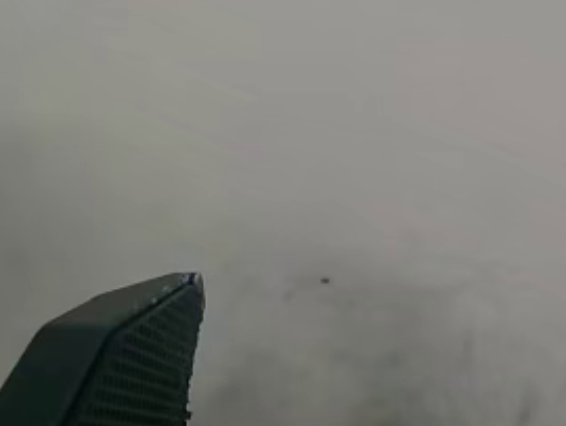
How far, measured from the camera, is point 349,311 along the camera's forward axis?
157mm

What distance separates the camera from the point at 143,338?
8.6 cm

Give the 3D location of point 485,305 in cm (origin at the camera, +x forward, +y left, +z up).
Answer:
(16.1, -4.0, -1.8)

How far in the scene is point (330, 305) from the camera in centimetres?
15.8

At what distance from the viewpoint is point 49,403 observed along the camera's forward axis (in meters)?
0.071

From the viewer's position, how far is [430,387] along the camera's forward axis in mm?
148

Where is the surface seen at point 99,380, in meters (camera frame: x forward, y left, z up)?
(0.075, 0.016, -0.015)

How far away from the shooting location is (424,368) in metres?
0.151

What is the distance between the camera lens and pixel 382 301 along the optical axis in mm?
159

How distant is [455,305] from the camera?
0.160 m

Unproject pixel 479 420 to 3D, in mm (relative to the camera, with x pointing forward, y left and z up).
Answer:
(144, -35, -37)

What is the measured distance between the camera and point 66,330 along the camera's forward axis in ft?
0.266
